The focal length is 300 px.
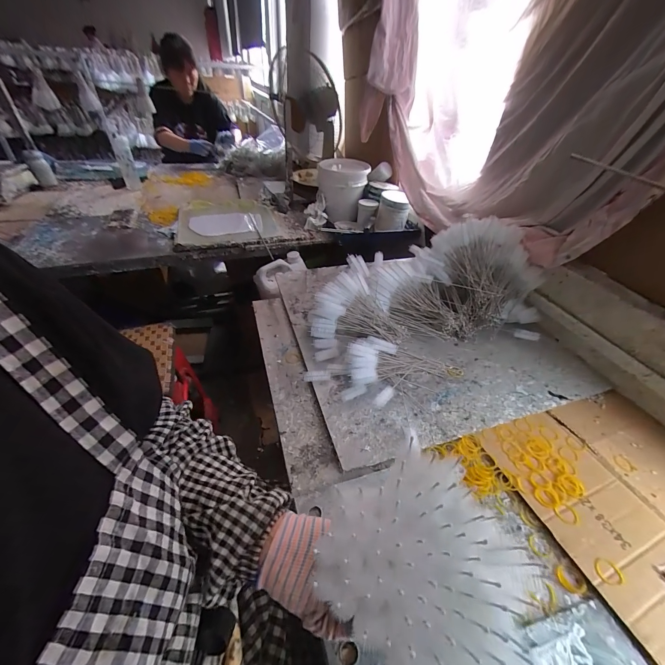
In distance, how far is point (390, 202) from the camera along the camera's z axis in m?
1.03

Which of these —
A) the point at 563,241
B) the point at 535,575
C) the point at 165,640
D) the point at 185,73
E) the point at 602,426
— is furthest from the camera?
the point at 185,73

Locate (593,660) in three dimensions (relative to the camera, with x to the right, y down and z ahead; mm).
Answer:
(283, 357, 327)

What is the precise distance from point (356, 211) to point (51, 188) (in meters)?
1.17

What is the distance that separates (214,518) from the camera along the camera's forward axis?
0.926 ft

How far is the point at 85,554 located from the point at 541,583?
49.4cm

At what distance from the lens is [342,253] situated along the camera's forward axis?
3.618 ft

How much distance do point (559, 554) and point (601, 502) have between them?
11.0 cm

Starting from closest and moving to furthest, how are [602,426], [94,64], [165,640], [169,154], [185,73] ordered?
[165,640], [602,426], [185,73], [169,154], [94,64]

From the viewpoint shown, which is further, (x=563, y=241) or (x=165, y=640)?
(x=563, y=241)

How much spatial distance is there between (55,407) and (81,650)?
0.462 feet

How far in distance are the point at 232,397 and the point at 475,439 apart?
1095mm

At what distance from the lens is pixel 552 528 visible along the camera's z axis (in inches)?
16.50

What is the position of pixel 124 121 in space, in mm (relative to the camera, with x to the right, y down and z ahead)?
(-1393, -1416, 2018)

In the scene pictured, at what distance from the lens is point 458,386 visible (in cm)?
59.6

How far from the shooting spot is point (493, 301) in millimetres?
662

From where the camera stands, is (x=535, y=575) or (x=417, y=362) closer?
(x=535, y=575)

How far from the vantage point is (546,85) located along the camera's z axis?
0.65 meters

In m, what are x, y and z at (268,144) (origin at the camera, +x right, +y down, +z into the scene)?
(-0.393, -1.163, 1.857)

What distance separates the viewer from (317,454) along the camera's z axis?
19.38 inches

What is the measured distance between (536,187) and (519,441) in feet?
1.83

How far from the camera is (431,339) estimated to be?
2.248 ft

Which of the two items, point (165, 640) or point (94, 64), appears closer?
point (165, 640)
